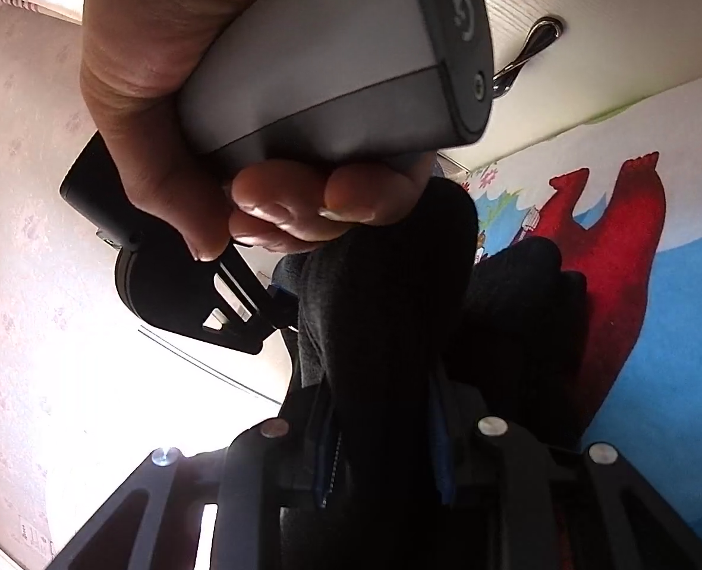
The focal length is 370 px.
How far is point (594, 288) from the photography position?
0.130 m

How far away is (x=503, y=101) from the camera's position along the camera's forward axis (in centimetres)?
23.3

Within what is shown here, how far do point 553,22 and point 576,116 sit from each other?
8.5cm

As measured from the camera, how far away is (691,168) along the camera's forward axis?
92 mm

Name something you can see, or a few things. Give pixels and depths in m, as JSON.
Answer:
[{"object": "pants", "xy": [390, 304], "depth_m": 0.099}]

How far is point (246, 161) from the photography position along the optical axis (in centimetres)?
7.8

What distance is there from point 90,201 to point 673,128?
0.231 metres

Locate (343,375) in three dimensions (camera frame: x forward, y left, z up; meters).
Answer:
(0.097, 0.002, -0.024)

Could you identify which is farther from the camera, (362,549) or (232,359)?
(232,359)

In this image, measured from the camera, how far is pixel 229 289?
0.558 ft

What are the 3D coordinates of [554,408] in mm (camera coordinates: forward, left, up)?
(109, -70, -45)

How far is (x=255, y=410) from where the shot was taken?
93.6 centimetres

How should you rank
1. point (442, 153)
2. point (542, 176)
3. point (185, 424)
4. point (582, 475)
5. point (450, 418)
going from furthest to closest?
1. point (185, 424)
2. point (442, 153)
3. point (542, 176)
4. point (450, 418)
5. point (582, 475)

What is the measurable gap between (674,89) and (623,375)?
0.148 meters

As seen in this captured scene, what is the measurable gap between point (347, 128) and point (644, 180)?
147 millimetres

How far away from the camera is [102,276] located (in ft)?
2.823

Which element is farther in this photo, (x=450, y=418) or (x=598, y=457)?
(x=450, y=418)

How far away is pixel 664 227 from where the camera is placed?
0.101m
